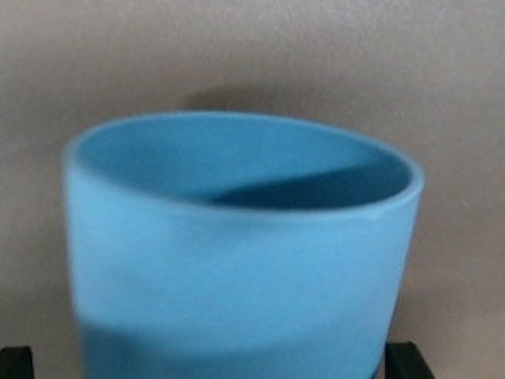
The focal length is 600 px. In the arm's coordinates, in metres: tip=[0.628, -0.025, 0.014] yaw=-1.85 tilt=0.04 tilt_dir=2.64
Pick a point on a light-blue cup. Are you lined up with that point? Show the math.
Light-blue cup: pixel (237, 239)
Spot straight below the gripper: (210, 354)
Gap right in the picture ≈ 0.009 m
Gap up in the picture ≈ 0.052 m
Picture right, in the arm's axes = (cos(yaw), sin(yaw)) = (cos(-1.85), sin(-1.85)) = (-0.276, -0.961)
Picture up, in the arm's axes = (-sin(yaw), cos(yaw)) = (0.961, -0.276)
Move = gap right · picture right + gap up · picture up = 0.009 · (-0.276, -0.961) + 0.052 · (0.961, -0.276) = (0.047, -0.023) m
New position = tip + move = (0.628, -0.025) + (0.047, -0.023) = (0.675, -0.048) m
Distance to move = √(0.047² + (-0.023)²) = 0.052 m
Lined up (within 0.02 m)? 0.052 ≥ 0.02, so no
